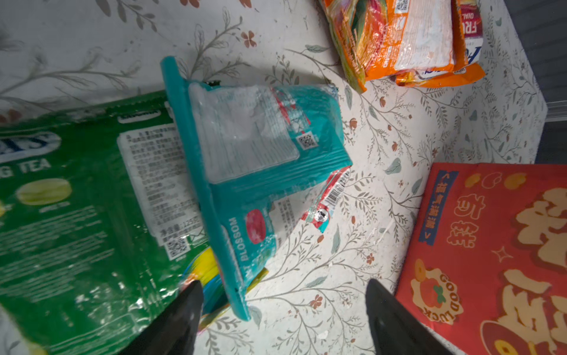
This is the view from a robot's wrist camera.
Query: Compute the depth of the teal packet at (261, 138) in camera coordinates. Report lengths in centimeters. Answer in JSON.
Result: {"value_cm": 13.1}
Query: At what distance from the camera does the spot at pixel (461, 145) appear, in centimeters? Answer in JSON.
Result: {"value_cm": 33.7}
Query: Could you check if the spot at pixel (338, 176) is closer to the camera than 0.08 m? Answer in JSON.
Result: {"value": false}
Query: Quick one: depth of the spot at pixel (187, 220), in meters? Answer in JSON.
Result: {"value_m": 0.122}
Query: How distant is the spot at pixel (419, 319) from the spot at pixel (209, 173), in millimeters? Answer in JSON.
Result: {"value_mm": 297}
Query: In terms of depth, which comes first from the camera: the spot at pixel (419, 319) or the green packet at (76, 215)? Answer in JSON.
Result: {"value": "green packet at (76, 215)"}
